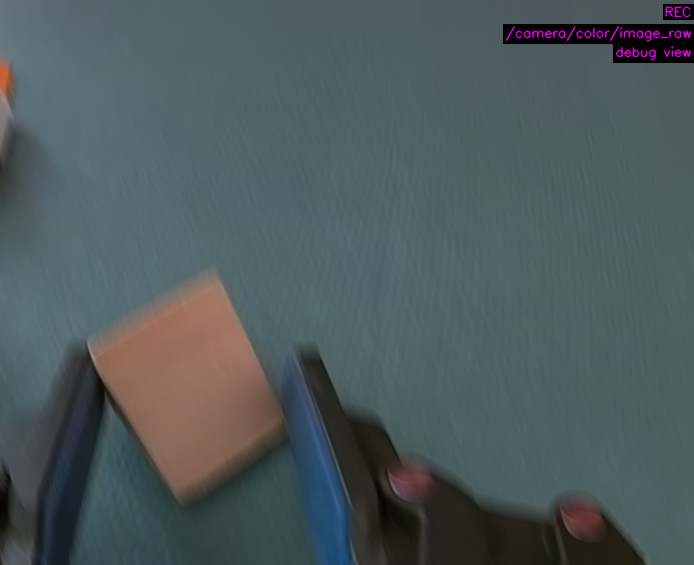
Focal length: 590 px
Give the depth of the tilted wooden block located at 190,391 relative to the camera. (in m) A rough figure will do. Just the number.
0.11
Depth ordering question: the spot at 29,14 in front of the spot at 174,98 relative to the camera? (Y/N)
N
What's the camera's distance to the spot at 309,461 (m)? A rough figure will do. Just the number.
0.10
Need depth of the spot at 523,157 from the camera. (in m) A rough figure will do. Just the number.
0.19
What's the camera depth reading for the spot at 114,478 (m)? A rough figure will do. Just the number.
0.12
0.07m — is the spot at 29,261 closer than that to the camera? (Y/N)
N
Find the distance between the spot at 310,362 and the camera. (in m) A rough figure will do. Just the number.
0.12
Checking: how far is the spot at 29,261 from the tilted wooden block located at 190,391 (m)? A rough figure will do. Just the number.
0.08
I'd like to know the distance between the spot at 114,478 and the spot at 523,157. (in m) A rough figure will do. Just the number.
0.15
